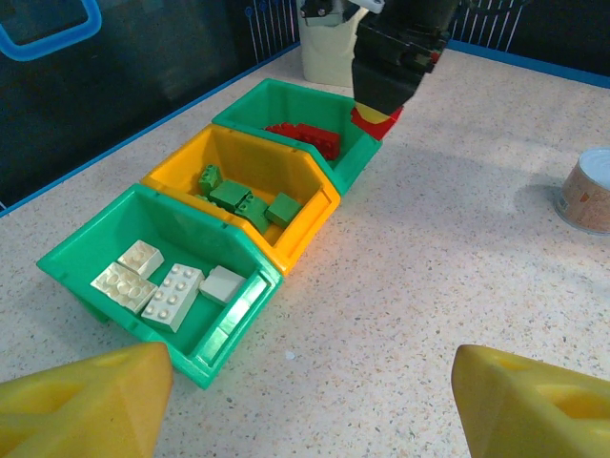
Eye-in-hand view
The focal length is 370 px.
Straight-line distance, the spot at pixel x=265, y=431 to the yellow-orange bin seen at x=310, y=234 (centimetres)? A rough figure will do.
19 cm.
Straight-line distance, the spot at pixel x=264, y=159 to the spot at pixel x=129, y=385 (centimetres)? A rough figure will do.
37 cm.
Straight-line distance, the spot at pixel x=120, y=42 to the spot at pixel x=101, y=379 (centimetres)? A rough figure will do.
59 cm.
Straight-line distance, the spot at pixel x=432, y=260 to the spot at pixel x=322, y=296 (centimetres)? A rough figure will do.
12 cm.
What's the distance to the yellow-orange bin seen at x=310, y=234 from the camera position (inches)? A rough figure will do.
15 in.
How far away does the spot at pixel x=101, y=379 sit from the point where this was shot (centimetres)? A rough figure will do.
7 cm.
